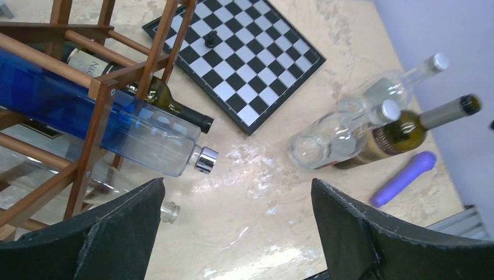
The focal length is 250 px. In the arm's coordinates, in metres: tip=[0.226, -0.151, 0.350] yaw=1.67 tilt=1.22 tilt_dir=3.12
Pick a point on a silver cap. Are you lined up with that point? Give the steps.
Silver cap: at (208, 156)
Going straight down, the gripper lands at: (184, 219)
Gap right in the image ≈ 0.009 m
Gap up in the image ≈ 0.071 m
Image right, in the arm's axes = (cos(yaw), sin(yaw)) = (cos(1.67), sin(1.67)) = (-0.099, 0.995)
Image up, in the arm's axes = (-sin(yaw), cos(yaw)) = (-0.995, -0.099)
Move = gap right × image right + gap up × image up = 0.009 × (-0.099, 0.995) + 0.071 × (-0.995, -0.099) = (-0.072, 0.002) m
Goal = tip + move = (0.226, -0.151) + (-0.072, 0.002) = (0.154, -0.149) m
Distance to move = √((-0.072)² + 0.002²) = 0.072 m
Lined up (within 0.02 m)? 0.072 ≥ 0.02, so no
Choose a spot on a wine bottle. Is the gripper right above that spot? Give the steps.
Wine bottle: at (81, 59)
Going straight down, the gripper lands at: (184, 219)
Gap right in the image ≈ -0.177 m
Gap up in the image ≈ 0.208 m
Image right, in the arm's axes = (cos(yaw), sin(yaw)) = (cos(1.67), sin(1.67)) = (-0.099, 0.995)
Image up, in the arm's axes = (-sin(yaw), cos(yaw)) = (-0.995, -0.099)
Move = gap right × image right + gap up × image up = -0.177 × (-0.099, 0.995) + 0.208 × (-0.995, -0.099) = (-0.189, -0.197) m
Goal = tip + move = (0.226, -0.151) + (-0.189, -0.197) = (0.037, -0.348) m
Distance to move = √((-0.189)² + (-0.197)²) = 0.273 m
Lined up (within 0.02 m)? 0.273 ≥ 0.02, so no
